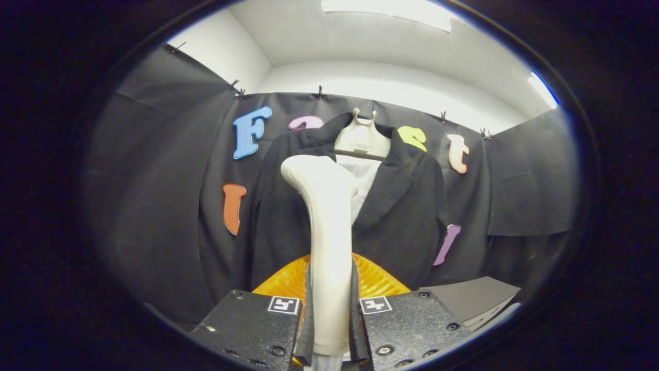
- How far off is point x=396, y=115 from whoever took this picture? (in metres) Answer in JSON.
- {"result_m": 0.82}
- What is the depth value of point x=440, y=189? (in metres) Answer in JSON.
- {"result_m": 0.31}
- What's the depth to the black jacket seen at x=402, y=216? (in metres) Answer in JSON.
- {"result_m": 0.28}
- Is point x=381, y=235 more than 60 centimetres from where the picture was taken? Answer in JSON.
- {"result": false}
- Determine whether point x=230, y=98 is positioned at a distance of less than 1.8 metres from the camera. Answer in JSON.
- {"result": true}
